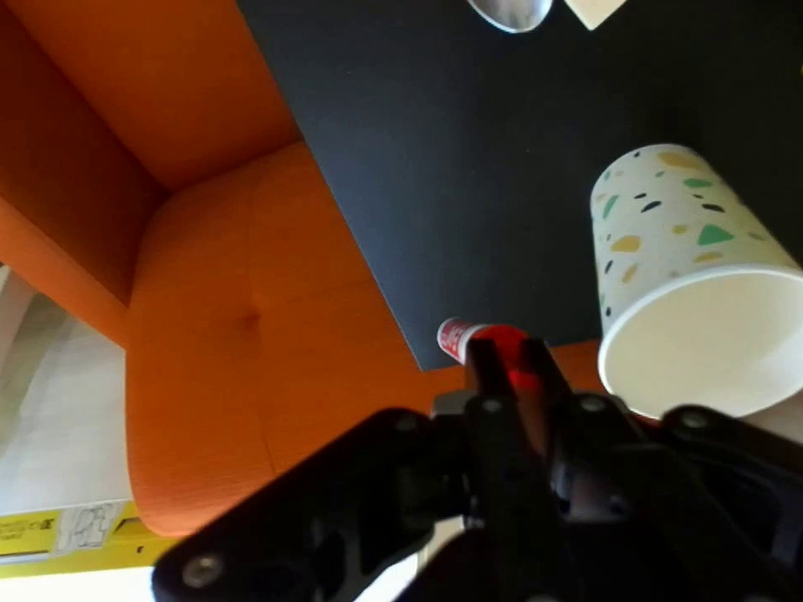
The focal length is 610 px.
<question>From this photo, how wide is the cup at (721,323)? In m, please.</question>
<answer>Roughly 0.117 m.</answer>
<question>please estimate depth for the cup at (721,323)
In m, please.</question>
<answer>About 0.258 m from the camera.</answer>
